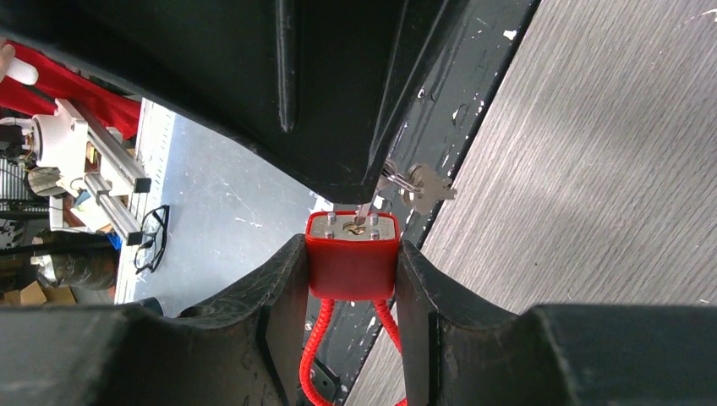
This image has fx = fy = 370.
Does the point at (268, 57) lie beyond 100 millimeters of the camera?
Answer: no
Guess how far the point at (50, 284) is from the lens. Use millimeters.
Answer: Looks like 2561 millimeters.
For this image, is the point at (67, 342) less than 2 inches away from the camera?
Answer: yes
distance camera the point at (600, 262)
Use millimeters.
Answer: It's 249 millimeters away.
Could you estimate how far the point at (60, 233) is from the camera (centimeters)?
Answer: 280.2 centimeters.
